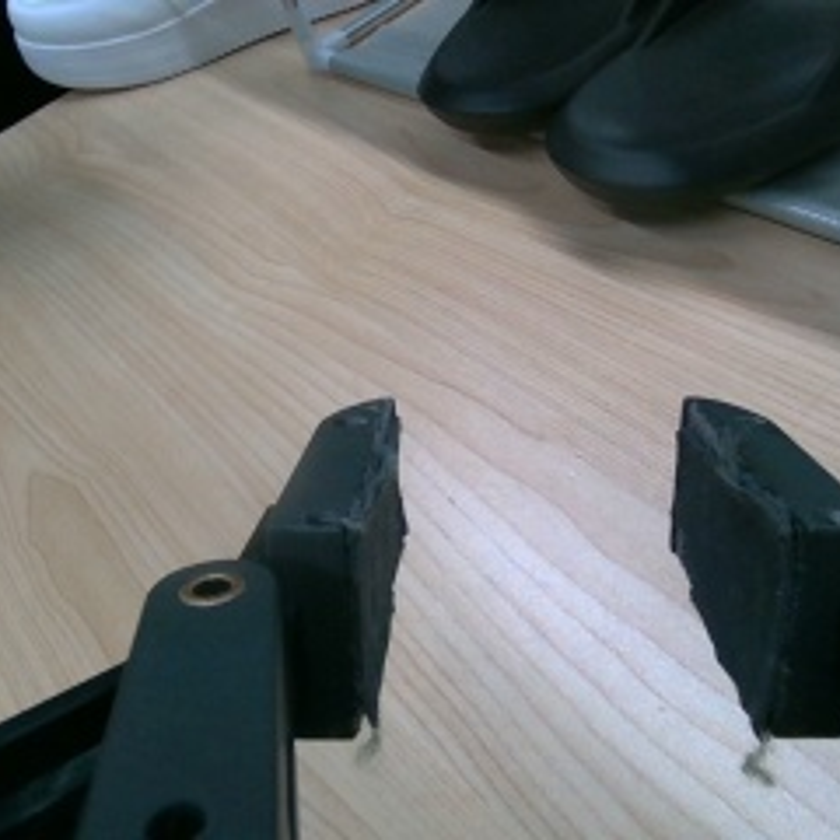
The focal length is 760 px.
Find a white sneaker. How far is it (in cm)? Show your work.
Position in the image: (96, 43)
Edges: (19, 43), (250, 43)
Apparent span = 250 - 19 = 231 px
Actual span ≈ 15.1 cm
Distance = focal length * actual span / apparent span = 760 * 15.1 / 231 = 49.7 cm
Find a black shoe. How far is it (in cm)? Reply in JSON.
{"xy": [754, 78], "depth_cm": 26.2}
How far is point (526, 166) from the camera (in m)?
0.329
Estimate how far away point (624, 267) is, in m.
0.275
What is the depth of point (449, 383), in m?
0.261
